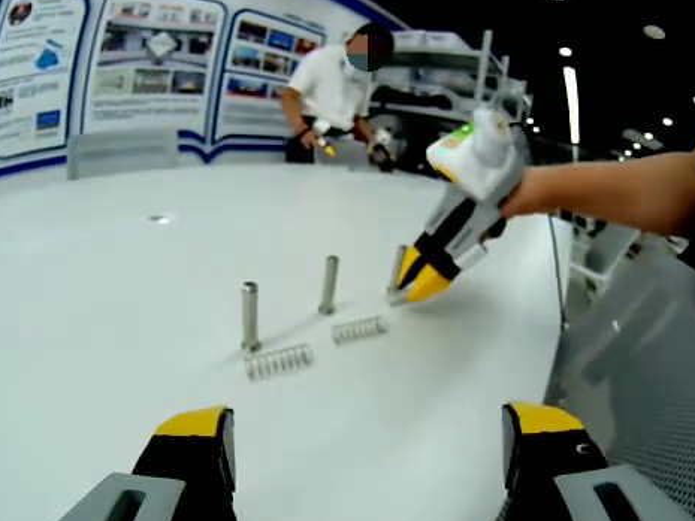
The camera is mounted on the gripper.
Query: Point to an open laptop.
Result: I don't see any open laptop in this image.
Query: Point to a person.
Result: <332, 91>
